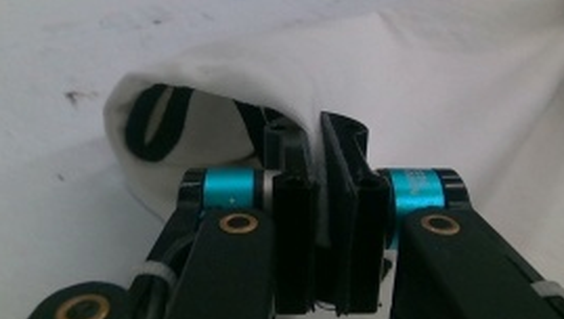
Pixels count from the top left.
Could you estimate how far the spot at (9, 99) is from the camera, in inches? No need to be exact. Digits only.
7
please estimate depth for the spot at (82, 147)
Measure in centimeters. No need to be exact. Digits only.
17
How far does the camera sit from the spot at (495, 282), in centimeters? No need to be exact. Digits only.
6
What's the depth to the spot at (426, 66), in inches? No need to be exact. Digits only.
10
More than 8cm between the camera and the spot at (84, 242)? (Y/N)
Y
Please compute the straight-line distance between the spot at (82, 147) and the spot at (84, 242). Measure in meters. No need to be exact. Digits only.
0.04
